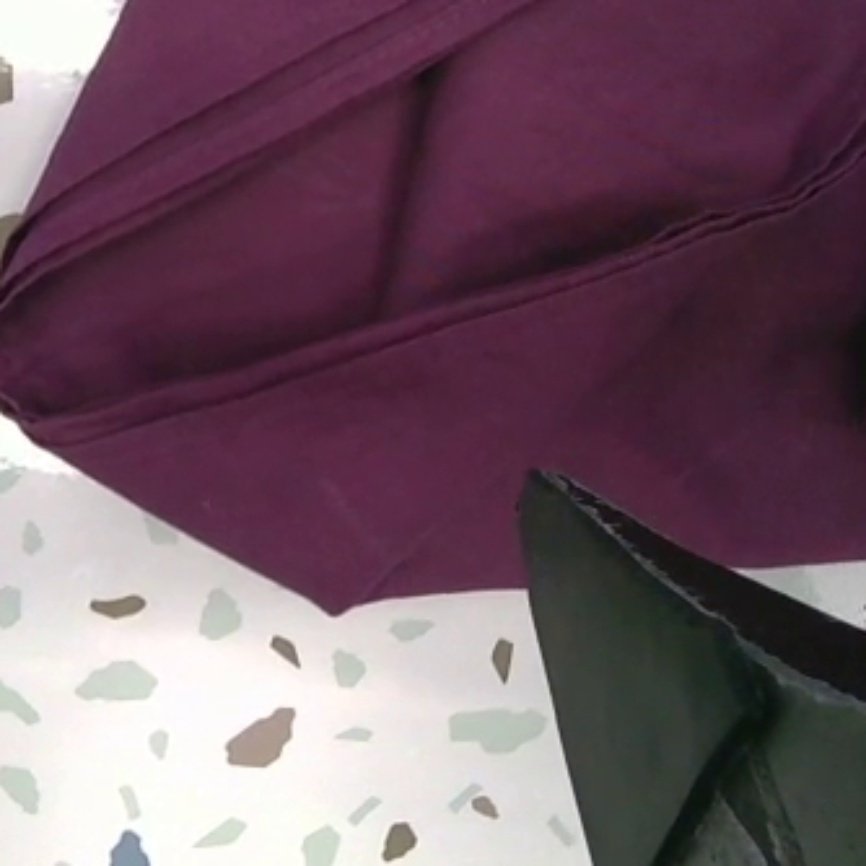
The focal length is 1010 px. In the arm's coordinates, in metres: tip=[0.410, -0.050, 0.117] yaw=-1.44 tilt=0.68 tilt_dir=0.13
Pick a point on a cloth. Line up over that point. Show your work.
Cloth: at (543, 84)
Where the gripper would land: (252, 380)
Offset right in the image ≈ 0.065 m
Offset up in the image ≈ 0.064 m
Image right, in the arm's axes = (cos(yaw), sin(yaw)) = (cos(-1.44), sin(-1.44)) = (0.130, -0.991)
Image up, in the arm's axes = (-sin(yaw), cos(yaw)) = (0.991, 0.130)
Move = offset right * image right + offset up * image up = 0.065 * (0.130, -0.991) + 0.064 * (0.991, 0.130) = (0.072, -0.056) m
Goal = tip + move = (0.410, -0.050) + (0.072, -0.056) = (0.482, -0.106) m
Distance to move = sqrt(0.072^2 + (-0.056)^2) = 0.091 m
Lined up already (within 0.02 m)? 0.091 >= 0.02, so no
